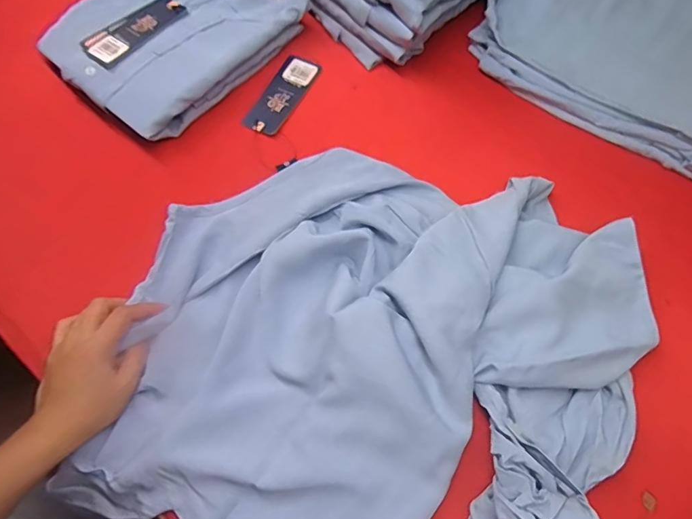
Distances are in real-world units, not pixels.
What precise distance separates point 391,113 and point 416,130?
0.037 m

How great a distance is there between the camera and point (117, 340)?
1.497 ft

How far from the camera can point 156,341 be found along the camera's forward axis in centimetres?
47.9

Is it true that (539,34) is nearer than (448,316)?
No

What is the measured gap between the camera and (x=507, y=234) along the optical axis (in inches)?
18.36

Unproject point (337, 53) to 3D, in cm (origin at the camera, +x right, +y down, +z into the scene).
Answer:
(-0.7, -25.7, 61.7)

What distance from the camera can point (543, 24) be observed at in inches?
22.21

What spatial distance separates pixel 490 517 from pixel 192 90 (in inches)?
20.60

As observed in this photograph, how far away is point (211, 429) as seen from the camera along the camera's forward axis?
16.55 inches

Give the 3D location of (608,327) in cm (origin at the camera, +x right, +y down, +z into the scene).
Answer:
(24.1, 6.2, 41.5)

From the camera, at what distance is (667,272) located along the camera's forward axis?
1.566 feet

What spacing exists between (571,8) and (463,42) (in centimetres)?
13.3

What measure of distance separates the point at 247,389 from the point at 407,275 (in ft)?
0.582

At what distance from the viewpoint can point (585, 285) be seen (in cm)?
43.3

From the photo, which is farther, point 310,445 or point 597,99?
point 597,99

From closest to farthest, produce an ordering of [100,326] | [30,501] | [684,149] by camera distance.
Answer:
[100,326] < [684,149] < [30,501]

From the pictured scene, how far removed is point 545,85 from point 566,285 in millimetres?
268

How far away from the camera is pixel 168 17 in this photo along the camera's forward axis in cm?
61.3

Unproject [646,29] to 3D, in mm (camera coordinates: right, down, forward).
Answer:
(367, -281, 558)

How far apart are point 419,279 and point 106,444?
0.316 meters

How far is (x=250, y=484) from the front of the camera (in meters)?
0.410

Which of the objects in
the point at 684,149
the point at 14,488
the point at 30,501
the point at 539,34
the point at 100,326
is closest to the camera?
the point at 14,488

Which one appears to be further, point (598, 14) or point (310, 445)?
point (598, 14)
